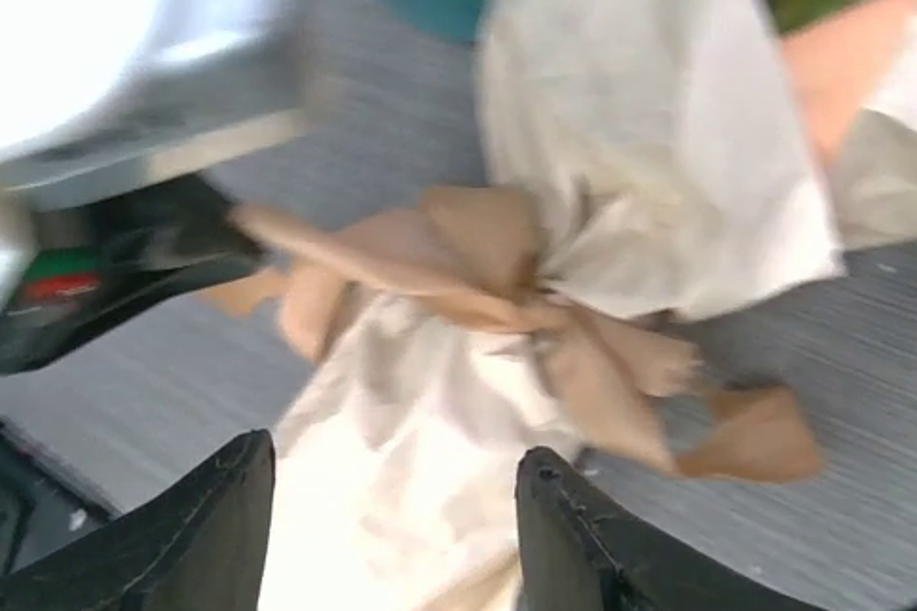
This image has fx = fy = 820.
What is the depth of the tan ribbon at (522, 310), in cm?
23.8
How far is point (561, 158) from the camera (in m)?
0.230
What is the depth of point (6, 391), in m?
0.442
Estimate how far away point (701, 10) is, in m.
0.183
